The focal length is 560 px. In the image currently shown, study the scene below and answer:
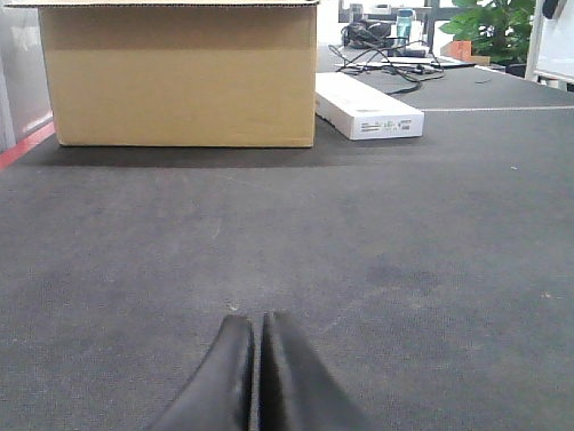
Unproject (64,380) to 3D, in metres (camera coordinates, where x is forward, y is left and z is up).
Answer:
(0.395, 0.157, -0.116)

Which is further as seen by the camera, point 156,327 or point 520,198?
point 520,198

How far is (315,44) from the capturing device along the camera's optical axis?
912mm

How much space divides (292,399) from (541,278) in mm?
525

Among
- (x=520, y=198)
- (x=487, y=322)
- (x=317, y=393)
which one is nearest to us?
(x=317, y=393)

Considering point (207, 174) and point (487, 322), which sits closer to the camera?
point (487, 322)

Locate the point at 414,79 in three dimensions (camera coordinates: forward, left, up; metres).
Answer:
(1.791, -0.397, 0.426)

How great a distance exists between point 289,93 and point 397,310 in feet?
1.843

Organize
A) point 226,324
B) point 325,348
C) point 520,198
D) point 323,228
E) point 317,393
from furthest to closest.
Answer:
1. point 520,198
2. point 323,228
3. point 325,348
4. point 226,324
5. point 317,393

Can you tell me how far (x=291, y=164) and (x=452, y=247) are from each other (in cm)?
36.0

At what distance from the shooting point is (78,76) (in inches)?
36.94

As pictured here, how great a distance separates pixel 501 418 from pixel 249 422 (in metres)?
0.317

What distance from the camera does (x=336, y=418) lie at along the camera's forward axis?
0.259 ft

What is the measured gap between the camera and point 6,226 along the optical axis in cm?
65.1

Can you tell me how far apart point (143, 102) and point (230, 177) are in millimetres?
244

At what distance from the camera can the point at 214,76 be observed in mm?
945

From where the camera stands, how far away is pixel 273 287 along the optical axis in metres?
0.525

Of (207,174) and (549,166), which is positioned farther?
(549,166)

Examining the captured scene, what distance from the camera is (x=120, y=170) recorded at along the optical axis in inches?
34.10

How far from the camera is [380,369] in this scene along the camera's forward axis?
0.413 m

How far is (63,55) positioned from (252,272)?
59.6 cm

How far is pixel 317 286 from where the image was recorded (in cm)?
52.8

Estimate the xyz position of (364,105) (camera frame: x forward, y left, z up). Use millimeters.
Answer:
(1127, -152, 218)
